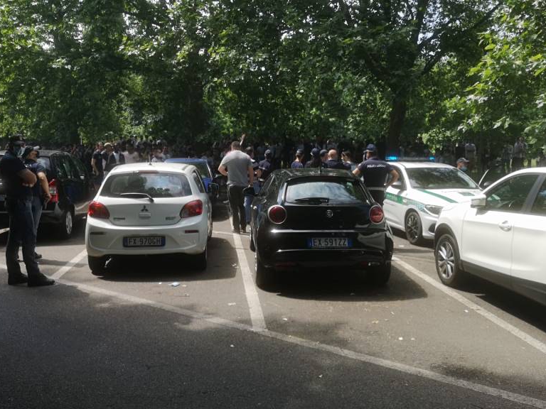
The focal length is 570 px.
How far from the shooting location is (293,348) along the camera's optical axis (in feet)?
16.3

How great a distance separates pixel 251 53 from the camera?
17.4 meters

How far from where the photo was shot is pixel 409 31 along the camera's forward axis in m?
15.3

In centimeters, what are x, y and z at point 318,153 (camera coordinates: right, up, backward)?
(100, 114, -1266)

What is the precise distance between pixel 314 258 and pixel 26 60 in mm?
17990

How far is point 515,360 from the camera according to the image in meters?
4.72

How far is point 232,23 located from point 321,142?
9979mm

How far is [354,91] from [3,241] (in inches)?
370

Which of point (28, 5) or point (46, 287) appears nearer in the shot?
point (46, 287)

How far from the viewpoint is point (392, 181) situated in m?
11.4

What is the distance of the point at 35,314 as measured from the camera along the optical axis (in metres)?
6.09

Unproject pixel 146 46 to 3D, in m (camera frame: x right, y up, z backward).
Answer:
(-4.49, 5.61, -20.57)

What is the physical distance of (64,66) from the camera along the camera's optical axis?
20.7m

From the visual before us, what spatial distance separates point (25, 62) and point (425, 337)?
19902 mm

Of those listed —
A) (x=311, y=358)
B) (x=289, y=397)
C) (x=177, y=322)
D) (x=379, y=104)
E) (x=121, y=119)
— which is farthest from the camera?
(x=121, y=119)

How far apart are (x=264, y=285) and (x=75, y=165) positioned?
22.4 ft

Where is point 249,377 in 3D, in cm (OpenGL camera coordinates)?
(-18, -130, -432)

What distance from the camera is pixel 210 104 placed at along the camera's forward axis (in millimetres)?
22270

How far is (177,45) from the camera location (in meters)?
20.8

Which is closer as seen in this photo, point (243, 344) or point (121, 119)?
point (243, 344)

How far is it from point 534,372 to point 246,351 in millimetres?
2339

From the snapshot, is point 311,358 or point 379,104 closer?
point 311,358

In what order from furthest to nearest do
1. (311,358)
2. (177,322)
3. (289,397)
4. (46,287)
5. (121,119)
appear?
1. (121,119)
2. (46,287)
3. (177,322)
4. (311,358)
5. (289,397)
